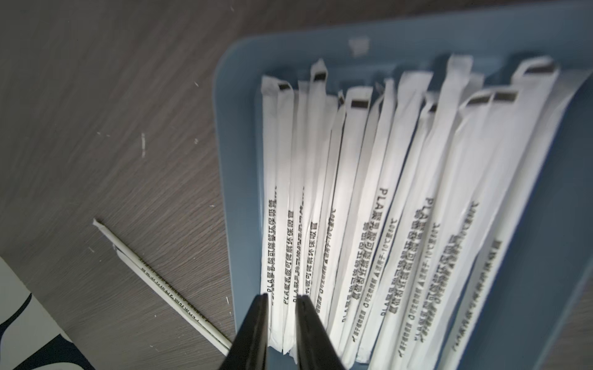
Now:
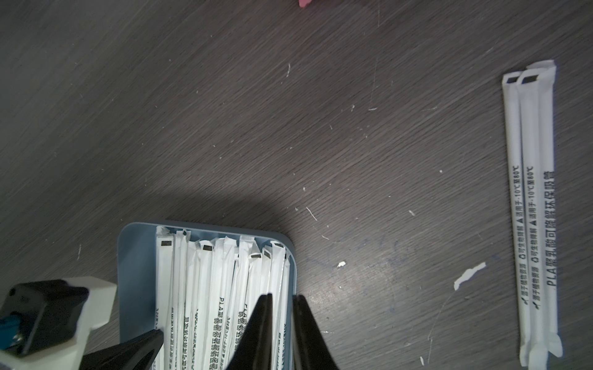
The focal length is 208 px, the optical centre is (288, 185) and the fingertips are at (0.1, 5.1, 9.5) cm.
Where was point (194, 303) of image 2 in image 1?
[328, 201]
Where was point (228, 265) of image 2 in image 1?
[403, 130]
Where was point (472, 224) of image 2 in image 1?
out of view
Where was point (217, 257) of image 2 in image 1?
[381, 119]
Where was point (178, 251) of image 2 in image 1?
[303, 114]
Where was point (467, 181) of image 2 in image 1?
out of view
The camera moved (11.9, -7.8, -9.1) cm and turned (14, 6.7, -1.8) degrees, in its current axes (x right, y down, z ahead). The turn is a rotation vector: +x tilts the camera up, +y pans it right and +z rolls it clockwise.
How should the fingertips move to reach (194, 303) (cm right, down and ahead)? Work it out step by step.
Match in image 1: (328, 201)
Lens distortion: small
With the camera's turn undone = (328, 201) rotated by (-14, -6.7, 1.8) degrees = (303, 254)
Parallax in x = 303 - 194 = 109 px
Pixels from centre = 303 - 288 = 15 px
Depth = (focal length * move right - pixels from centre * move ahead) / parallax = (208 * 11.9 - 15 * (-9.1)) / 109 = (2475.2 - (-136.5)) / 109 = 2611.7 / 109 = 24.0 cm
Right of the camera ≈ -10.8 cm
Down from the camera ≈ 12.7 cm
From the fingertips = (right, down, depth) - fingertips = (-10.8, 12.7, 24.0) - (0.1, 5.1, 9.5) = (-10.9, 7.6, 14.5) cm
Between the fingers? no
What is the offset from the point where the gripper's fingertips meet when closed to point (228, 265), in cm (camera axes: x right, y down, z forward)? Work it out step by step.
Match in image 1: (403, 130)
Lens distortion: small
With the camera's turn undone = (403, 130) rotated by (-14, -6.7, 1.8) degrees = (371, 187)
Parallax in x = 371 - 228 = 143 px
Pixels from centre = 371 - 288 = 83 px
Depth = (focal length * move right - pixels from centre * move ahead) / parallax = (208 * 11.9 - 83 * (-9.1)) / 143 = (2475.2 - (-755.3)) / 143 = 3230.5 / 143 = 22.6 cm
Right of the camera ≈ -6.6 cm
Down from the camera ≈ 8.2 cm
From the fingertips = (right, down, depth) - fingertips = (-6.6, 8.2, 22.6) - (0.1, 5.1, 9.5) = (-6.7, 3.1, 13.1) cm
Between the fingers? no
